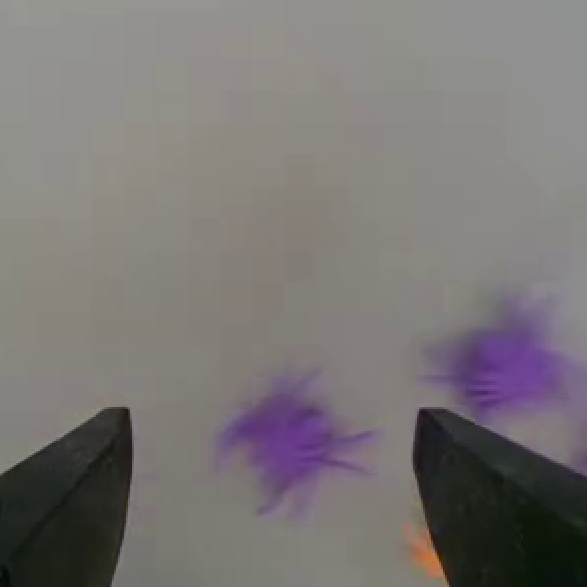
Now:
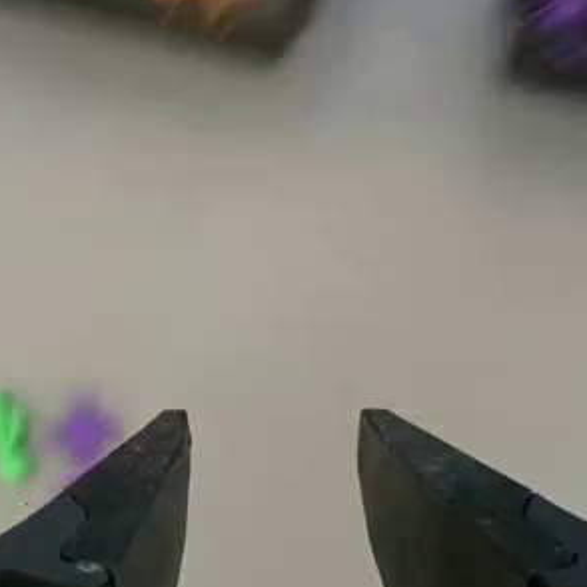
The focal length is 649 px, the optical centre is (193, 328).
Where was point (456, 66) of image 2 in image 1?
out of view
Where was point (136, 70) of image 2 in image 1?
out of view
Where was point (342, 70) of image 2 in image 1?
out of view
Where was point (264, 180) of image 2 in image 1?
out of view
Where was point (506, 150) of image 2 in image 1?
out of view
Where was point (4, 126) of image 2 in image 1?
out of view
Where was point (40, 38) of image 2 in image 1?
out of view
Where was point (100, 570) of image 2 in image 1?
on the gripper
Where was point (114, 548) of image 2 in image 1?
on the gripper
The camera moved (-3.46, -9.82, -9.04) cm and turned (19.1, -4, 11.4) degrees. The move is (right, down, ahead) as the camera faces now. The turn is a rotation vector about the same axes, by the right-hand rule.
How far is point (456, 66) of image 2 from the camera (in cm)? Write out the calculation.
In image 1: out of view, so can't triangulate
Depth ≈ 25.3 cm
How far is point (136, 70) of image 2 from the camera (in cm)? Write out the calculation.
In image 1: out of view, so can't triangulate
Depth ≈ 27.0 cm
